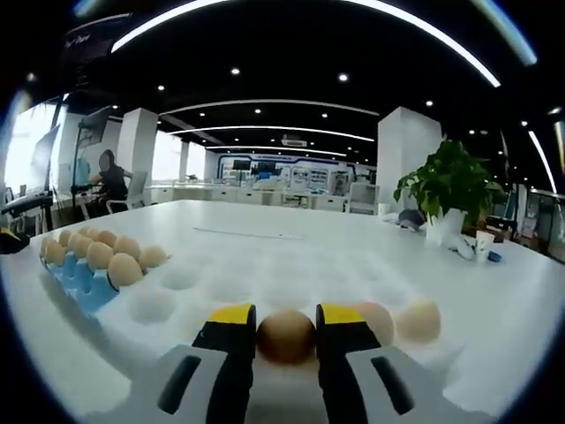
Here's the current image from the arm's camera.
Input: How much distance separates the camera from the white tray at x=168, y=305?
Output: 0.4 feet
Input: Which is farther away in this picture, the brown egg at x=285, y=336 or the spot at pixel x=224, y=157?
Output: The spot at pixel x=224, y=157
Input: Answer this for the image: the spot at pixel x=312, y=100 closer to the camera than the spot at pixel x=175, y=173? (yes/no)
Output: Yes
Input: please estimate depth for the spot at pixel x=330, y=158
Output: 18.2 feet
Input: I'd like to know which is nearer the camera: the spot at pixel x=188, y=131 or the spot at pixel x=404, y=152.
Output: The spot at pixel x=404, y=152
